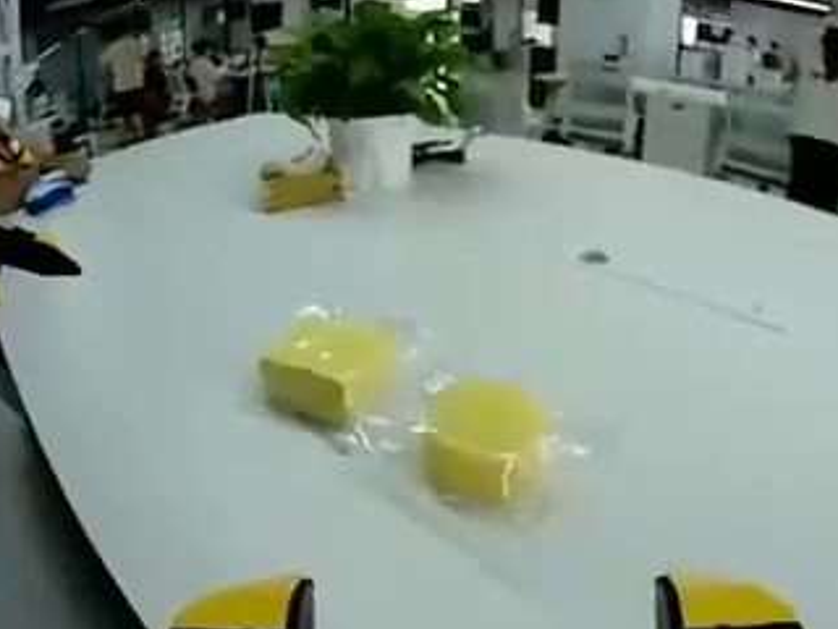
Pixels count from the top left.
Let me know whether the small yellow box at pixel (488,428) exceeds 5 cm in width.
yes
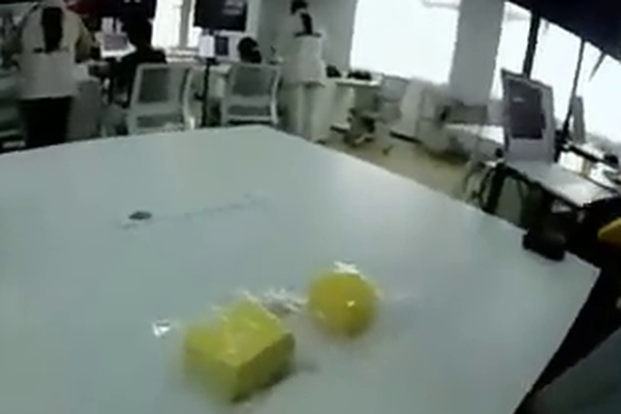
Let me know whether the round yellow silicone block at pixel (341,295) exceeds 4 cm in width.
yes
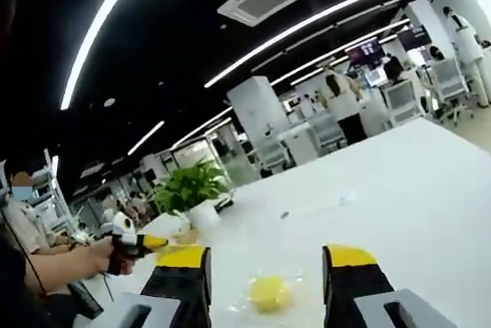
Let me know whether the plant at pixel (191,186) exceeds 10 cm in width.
yes
